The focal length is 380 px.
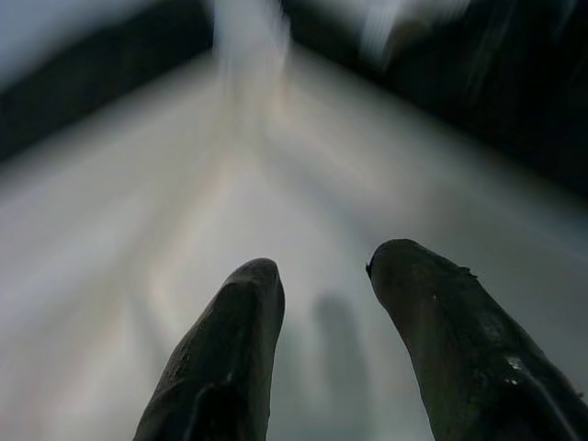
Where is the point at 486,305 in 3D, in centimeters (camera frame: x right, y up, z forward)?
(3.2, -1.5, 6.3)

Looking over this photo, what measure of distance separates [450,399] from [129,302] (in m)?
0.155

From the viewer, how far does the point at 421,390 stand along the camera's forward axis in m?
0.073

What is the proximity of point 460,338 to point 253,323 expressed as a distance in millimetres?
36

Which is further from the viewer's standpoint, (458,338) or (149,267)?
(149,267)

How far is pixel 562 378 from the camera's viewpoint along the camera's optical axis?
0.055m

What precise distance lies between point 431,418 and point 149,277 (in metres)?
0.150

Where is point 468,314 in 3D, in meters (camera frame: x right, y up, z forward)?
(0.029, -0.016, 0.064)

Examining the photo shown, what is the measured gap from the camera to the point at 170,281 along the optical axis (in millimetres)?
179

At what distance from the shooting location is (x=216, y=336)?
65 millimetres

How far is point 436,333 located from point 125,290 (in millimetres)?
156

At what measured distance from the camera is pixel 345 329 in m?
0.140

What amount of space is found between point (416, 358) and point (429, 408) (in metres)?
0.010

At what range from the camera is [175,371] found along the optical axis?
0.062 metres

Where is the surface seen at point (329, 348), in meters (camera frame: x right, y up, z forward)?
(0.011, -0.048, 0.138)

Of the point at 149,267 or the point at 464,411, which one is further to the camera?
the point at 149,267

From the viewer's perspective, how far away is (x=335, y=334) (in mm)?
140

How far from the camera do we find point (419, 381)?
7.5 cm

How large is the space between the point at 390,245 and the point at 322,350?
2.48 inches

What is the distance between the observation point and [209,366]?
0.199 ft
